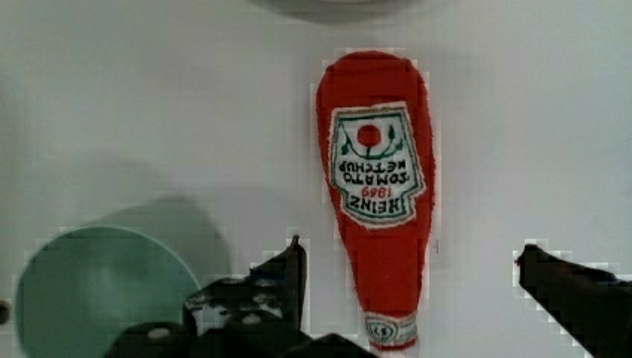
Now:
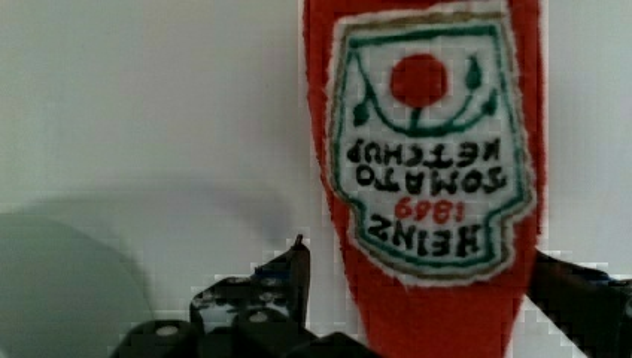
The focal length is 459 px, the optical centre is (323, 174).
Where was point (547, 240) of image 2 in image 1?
[441, 198]
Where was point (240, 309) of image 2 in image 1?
on the gripper
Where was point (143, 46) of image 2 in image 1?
[225, 102]
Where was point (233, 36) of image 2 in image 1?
[271, 94]
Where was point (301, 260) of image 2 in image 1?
on the gripper
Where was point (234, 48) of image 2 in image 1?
[272, 101]
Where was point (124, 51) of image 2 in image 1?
[215, 105]
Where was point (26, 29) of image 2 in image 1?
[164, 94]
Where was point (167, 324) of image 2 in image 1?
on the gripper
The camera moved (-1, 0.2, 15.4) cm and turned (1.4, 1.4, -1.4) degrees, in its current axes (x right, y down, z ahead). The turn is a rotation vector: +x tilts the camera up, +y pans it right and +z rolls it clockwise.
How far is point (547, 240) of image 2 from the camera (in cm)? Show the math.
In image 1: (441, 198)
Lens distortion: small
Without the rotation = (441, 198) rotated by (-1.4, -1.4, 1.4) degrees = (429, 212)
Disparity in x = 429 − 547 = -118 px
Pixels from centre = 429 − 323 = 106 px
Depth = (focal length × move right − pixels from centre × move ahead) ÷ disparity = (459 × (-1) − 106 × 15.4) ÷ (-118) = (-459 − 1632.4) ÷ (-118) = -2091.4 ÷ (-118) = 17.7 cm
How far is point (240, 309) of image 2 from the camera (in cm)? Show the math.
In image 1: it moves with the camera, so can't triangulate
Depth by eye ≈ 11.3 cm
